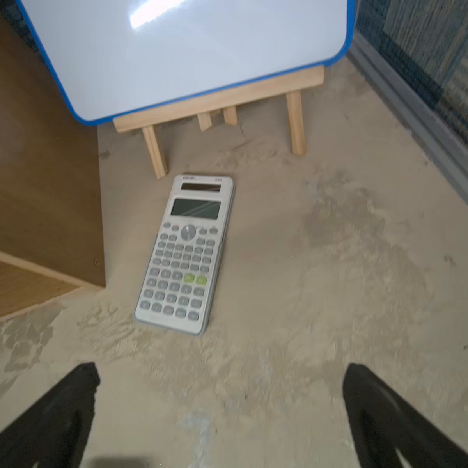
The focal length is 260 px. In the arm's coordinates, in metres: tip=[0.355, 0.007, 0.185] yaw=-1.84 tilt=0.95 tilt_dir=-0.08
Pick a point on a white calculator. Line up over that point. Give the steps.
White calculator: at (186, 255)
Where the gripper would land: (267, 378)
Offset right in the image ≈ -0.079 m
Offset up in the image ≈ 0.113 m
Image right, in the arm's axes = (cos(yaw), sin(yaw)) = (cos(-1.84), sin(-1.84)) = (-0.266, -0.964)
Image up, in the arm's axes = (-sin(yaw), cos(yaw)) = (0.964, -0.266)
Move = offset right × image right + offset up × image up = -0.079 × (-0.266, -0.964) + 0.113 × (0.964, -0.266) = (0.130, 0.046) m
Goal = tip + move = (0.355, 0.007) + (0.130, 0.046) = (0.485, 0.053) m
Distance to move = √(0.130² + 0.046²) = 0.138 m
Lined up before the move (within 0.02 m)? 0.138 ≥ 0.02, so no
